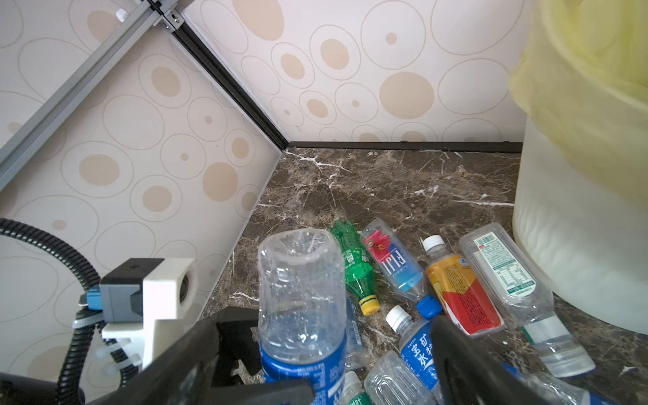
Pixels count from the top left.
[request] What is the distance between the camera and the Pocari Sweat bottle at pixel <295, 355>? Answer in cm. Round it.
[reply] Roughly 14 centimeters.
[request] Which way to the Pocari Sweat bottle at pixel <295, 355> from the tool tip, left or right?
[reply] Left for the Pocari Sweat bottle at pixel <295, 355>.
[request] Would the jaws have to travel up or down in the wrist-cam image to be aimed directly at the Pocari Sweat bottle at pixel <295, 355>?
[reply] Down, in the image.
